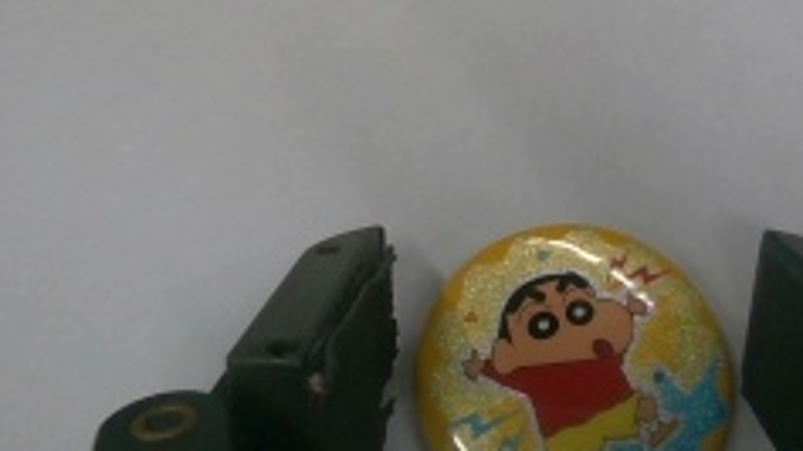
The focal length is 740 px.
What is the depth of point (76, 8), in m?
0.133
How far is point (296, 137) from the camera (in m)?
0.123
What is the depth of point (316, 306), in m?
0.074
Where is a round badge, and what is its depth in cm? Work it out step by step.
Location: (574, 371)
Opposite edges: (418, 383), (730, 383)
Size in the image = 730 - 418 = 312 px
True size ~ 4.4 cm
Distance from the camera = focal length * true size / size in the image = 740 * 4.4 / 312 = 10.4 cm
